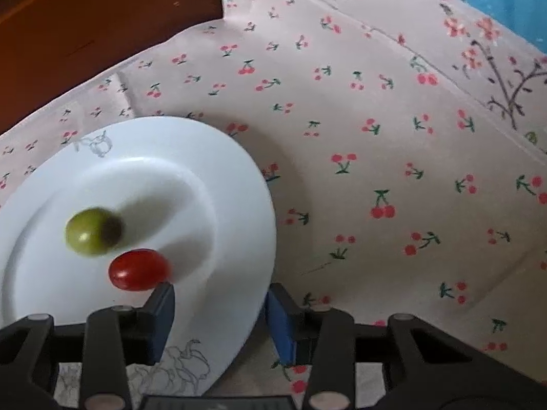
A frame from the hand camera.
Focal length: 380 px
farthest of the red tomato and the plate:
plate
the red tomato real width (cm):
2
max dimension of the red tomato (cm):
3
